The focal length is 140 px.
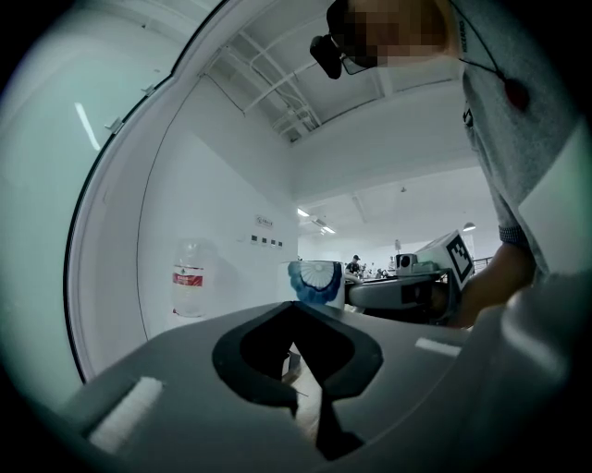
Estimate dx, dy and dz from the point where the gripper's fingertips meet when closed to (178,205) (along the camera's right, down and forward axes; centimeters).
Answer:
(-80.0, -26.5, 66.6)

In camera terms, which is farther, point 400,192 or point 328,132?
point 400,192

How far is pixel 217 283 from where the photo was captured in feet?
3.143

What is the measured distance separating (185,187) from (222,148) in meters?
0.574

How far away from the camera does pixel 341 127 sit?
1751 millimetres

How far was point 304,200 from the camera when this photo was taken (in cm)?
204.7

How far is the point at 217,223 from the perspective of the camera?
102.5 cm

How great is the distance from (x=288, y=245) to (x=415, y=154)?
189.4cm

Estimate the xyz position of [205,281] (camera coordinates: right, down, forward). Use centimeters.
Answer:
(-49.5, 24.8, 67.4)

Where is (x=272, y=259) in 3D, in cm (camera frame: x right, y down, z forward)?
(-25.2, 24.7, 149.2)

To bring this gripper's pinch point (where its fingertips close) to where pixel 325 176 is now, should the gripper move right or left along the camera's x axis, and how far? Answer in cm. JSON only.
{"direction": "right", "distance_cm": 40.2}

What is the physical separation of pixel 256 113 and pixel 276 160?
0.775 m

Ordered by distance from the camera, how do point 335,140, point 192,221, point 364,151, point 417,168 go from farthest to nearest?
point 335,140 → point 364,151 → point 417,168 → point 192,221

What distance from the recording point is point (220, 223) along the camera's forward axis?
1046mm

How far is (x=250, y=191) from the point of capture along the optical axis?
1.347 meters

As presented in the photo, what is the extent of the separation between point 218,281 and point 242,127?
5.506 ft

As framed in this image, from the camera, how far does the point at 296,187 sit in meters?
2.055

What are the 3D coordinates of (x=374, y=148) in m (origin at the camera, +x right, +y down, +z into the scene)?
(0.995, -1.122, 1.458)

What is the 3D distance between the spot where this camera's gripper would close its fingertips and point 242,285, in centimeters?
119.8

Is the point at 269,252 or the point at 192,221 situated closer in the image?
the point at 192,221

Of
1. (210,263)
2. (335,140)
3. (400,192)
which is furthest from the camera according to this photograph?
(400,192)

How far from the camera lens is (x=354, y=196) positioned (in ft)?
12.053

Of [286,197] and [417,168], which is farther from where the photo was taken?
[286,197]

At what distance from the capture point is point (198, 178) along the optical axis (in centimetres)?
90.7

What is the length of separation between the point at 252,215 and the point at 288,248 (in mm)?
645

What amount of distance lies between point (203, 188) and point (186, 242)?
50.1cm

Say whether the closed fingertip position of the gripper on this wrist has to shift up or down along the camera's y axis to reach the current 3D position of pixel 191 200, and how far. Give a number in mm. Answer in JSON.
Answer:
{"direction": "up", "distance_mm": 318}
